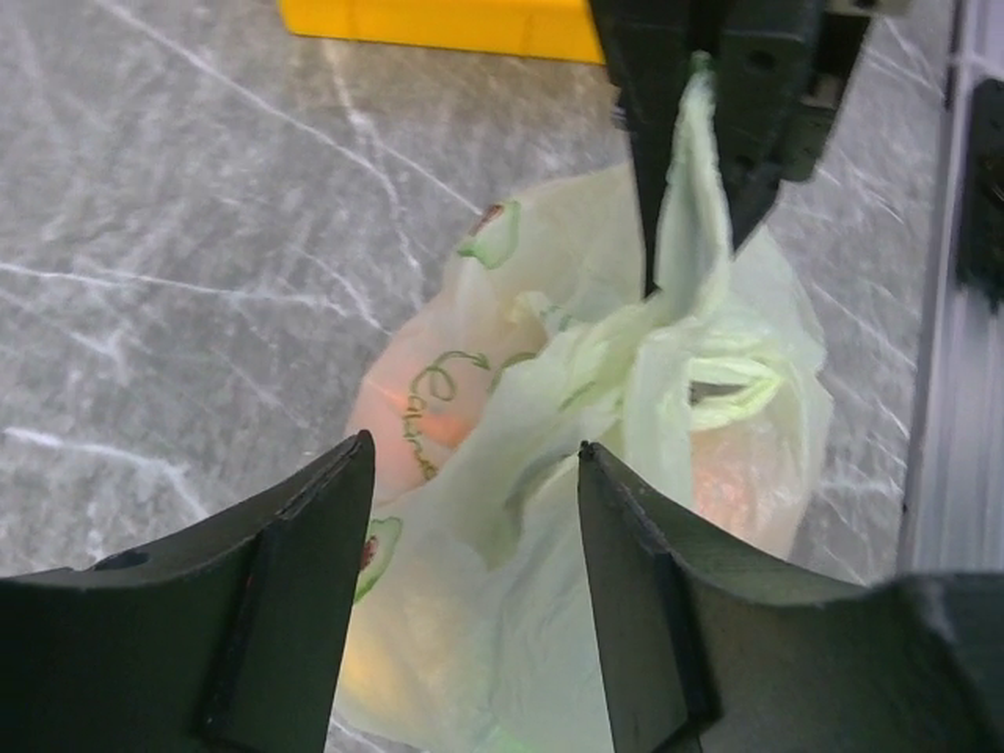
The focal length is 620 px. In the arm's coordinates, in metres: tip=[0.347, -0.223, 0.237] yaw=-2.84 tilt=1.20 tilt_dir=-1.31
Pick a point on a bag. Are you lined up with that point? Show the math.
Bag: at (476, 675)
Going straight down, the gripper lands at: (451, 527)
Error right in the picture ≈ 0.010 m
Error up in the picture ≈ -0.067 m
Picture right, in the arm's axes = (cos(yaw), sin(yaw)) = (cos(-2.84), sin(-2.84)) = (-0.955, -0.297)
Picture up, in the arm's axes = (-sin(yaw), cos(yaw)) = (0.297, -0.955)
Move = error right × picture right + error up × picture up = 0.010 × (-0.955, -0.297) + (-0.067) × (0.297, -0.955) = (-0.029, 0.061) m
New position = tip + move = (0.347, -0.223) + (-0.029, 0.061) = (0.318, -0.162) m
Distance to move = √((-0.029)² + 0.061²) = 0.068 m
Lined up (within 0.02 m)? 0.068 ≥ 0.02, so no
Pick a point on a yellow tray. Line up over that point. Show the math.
Yellow tray: at (552, 30)
Going straight down, the gripper lands at: (451, 527)
Error right in the picture ≈ 0.058 m
Error up in the picture ≈ 0.344 m
Picture right, in the arm's axes = (cos(yaw), sin(yaw)) = (cos(-2.84), sin(-2.84)) = (-0.955, -0.297)
Picture up, in the arm's axes = (-sin(yaw), cos(yaw)) = (0.297, -0.955)
Move = error right × picture right + error up × picture up = 0.058 × (-0.955, -0.297) + 0.344 × (0.297, -0.955) = (0.047, -0.346) m
New position = tip + move = (0.347, -0.223) + (0.047, -0.346) = (0.394, -0.569) m
Distance to move = √(0.047² + (-0.346)²) = 0.349 m
Already lined up (within 0.02 m)? 0.349 ≥ 0.02, so no
